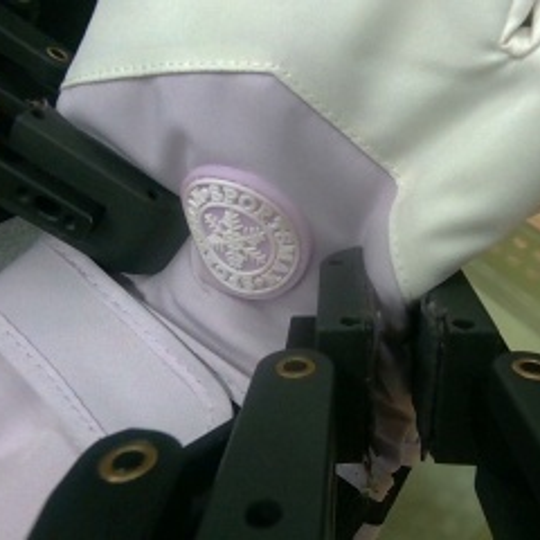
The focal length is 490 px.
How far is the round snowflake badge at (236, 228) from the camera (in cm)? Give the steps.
True size ≈ 3.2 cm
Edges: (191, 176), (287, 287)
Apparent size = √((287 - 191)² + (287 - 176)²) = 147 px
Depth = focal length × true size / apparent size = 490 × 3.2 / 147 = 10.7 cm
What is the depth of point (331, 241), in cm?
10.3
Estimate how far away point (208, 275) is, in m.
0.118
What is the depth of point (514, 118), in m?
0.078
